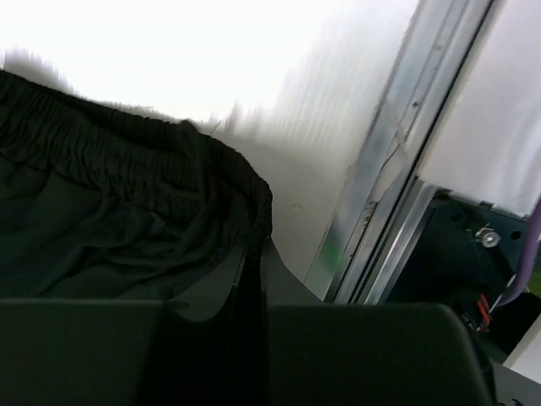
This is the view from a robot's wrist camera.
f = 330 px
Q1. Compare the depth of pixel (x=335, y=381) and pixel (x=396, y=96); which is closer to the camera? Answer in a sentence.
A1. Pretty sure it's pixel (x=335, y=381).

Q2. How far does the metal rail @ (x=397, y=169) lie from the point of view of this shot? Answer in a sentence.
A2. That's 9 inches.

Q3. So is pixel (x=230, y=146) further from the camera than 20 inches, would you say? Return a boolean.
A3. false

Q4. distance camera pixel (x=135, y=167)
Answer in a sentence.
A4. I'd estimate 8 inches.

